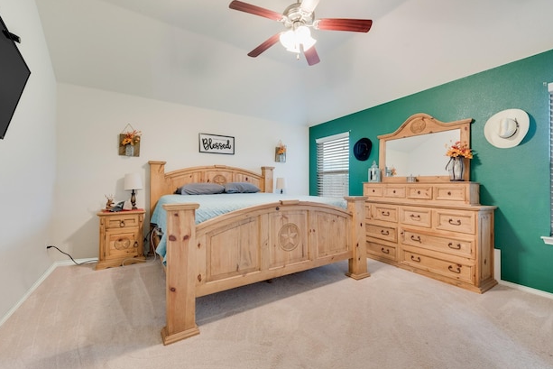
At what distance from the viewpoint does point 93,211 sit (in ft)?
11.3

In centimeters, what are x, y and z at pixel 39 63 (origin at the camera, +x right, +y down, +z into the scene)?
(-259, -132, 259)

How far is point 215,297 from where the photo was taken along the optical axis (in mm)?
2319

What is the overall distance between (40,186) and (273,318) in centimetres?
291

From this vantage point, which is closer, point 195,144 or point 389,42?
point 389,42

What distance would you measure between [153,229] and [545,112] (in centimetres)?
492

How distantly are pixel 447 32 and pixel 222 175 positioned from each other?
377cm

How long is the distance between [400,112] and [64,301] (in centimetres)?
473

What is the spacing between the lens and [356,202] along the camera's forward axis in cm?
281

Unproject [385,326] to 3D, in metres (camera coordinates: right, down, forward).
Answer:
(0.84, 1.09, 1.84)

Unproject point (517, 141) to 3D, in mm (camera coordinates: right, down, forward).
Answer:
(2589, -465, 2571)

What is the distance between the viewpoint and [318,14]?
2799mm

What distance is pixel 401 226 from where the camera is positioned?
319 centimetres

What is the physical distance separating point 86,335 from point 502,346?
2.89m

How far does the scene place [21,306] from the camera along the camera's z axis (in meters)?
2.09

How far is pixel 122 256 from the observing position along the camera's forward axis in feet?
10.6

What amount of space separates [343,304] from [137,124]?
3.83 meters

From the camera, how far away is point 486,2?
7.49 ft

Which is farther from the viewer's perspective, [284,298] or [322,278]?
[322,278]

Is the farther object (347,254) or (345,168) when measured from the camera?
(345,168)

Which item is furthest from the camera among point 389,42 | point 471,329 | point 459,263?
point 389,42

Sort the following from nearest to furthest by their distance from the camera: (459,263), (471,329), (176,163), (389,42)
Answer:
(471,329), (459,263), (389,42), (176,163)

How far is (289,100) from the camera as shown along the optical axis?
15.7ft
